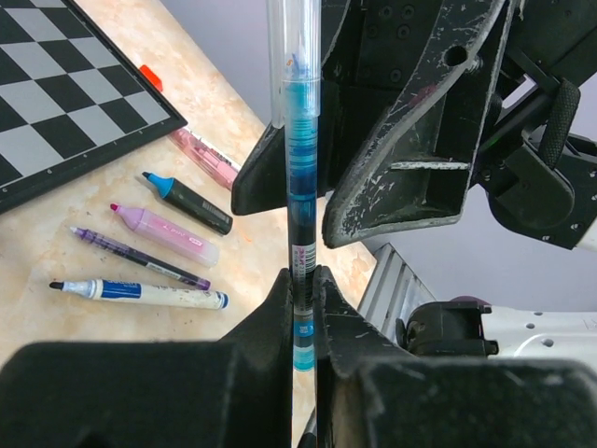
How much further from the camera does the dark highlighter at (189, 203) appear to be than the thin purple pen at (139, 257)? -> 6 centimetres.
Please verify whether the lens is less than 74 centimetres from the white pen at (143, 294). -> Yep.
Depth-wise, which is further back, the surface at (375, 245) or the lilac highlighter at (166, 233)? -> The surface at (375, 245).
Hey, which is nearer the camera, the surface at (34, 88) or the blue pen at (300, 176)? -> The blue pen at (300, 176).
